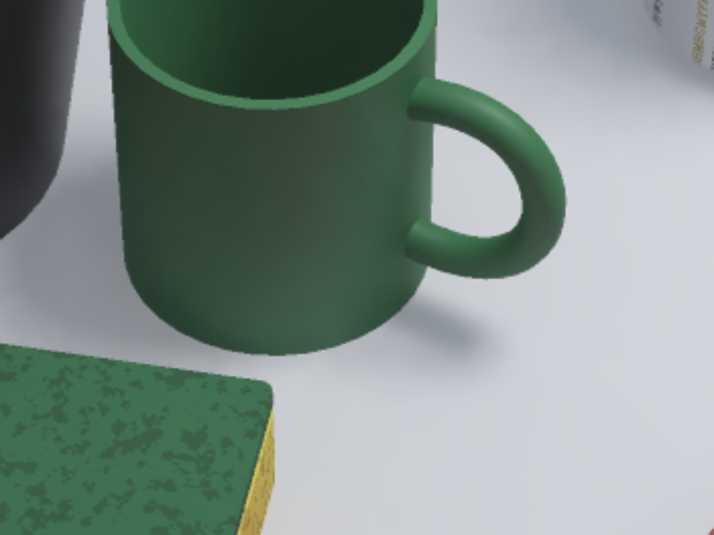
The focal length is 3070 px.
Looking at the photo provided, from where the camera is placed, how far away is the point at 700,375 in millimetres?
709

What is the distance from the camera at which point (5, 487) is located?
0.642m

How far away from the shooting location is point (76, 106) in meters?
0.772

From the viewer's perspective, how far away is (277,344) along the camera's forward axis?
71.0 centimetres

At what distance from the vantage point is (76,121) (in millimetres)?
769

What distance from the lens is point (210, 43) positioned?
733 millimetres

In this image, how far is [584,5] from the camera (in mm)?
801

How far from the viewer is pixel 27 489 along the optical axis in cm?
64.2
